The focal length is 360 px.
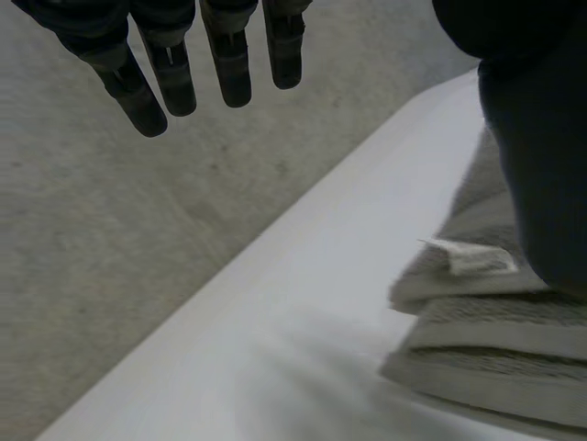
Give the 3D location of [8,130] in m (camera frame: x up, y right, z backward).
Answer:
(0.129, -0.399, -0.499)

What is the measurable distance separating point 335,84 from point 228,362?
2.028 feet

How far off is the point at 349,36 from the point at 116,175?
1.913ft

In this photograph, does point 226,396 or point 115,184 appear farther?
point 115,184

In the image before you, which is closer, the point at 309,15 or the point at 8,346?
the point at 8,346

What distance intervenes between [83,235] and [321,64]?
56.6cm

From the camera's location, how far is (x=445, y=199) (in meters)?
0.468

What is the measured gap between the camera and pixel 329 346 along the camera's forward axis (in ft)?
1.162

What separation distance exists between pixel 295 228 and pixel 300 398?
1.092 feet

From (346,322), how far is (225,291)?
249 millimetres

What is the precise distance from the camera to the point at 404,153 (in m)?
0.643

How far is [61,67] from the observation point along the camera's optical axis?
531 mm

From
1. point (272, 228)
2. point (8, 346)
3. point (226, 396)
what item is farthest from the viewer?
point (272, 228)

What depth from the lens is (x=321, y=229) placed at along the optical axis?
0.568 meters

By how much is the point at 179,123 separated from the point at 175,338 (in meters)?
0.354

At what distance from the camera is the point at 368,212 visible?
541mm

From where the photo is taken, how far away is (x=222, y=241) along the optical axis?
65.5cm

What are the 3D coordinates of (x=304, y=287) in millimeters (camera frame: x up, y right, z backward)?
(-81, 13, -461)

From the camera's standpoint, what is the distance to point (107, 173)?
1.842ft

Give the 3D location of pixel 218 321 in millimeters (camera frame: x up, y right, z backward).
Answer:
(-134, -104, -496)

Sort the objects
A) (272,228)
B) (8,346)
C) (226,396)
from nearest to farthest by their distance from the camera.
(226,396)
(8,346)
(272,228)

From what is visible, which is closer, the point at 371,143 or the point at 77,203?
the point at 77,203

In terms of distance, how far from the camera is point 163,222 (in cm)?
60.4
